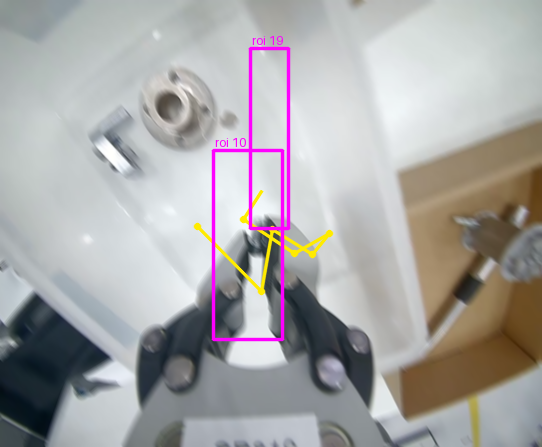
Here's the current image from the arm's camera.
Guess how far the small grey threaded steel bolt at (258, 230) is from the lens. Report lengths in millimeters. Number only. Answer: 120
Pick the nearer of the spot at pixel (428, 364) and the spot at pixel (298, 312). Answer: spot at pixel (298, 312)
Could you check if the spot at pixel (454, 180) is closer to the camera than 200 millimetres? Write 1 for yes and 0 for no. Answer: 1
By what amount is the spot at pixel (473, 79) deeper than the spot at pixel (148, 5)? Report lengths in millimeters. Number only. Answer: 28
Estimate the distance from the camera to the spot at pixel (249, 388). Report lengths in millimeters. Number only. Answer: 54
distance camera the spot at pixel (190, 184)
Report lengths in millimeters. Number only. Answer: 183
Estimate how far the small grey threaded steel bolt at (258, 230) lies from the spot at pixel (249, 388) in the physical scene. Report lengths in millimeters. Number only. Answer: 77
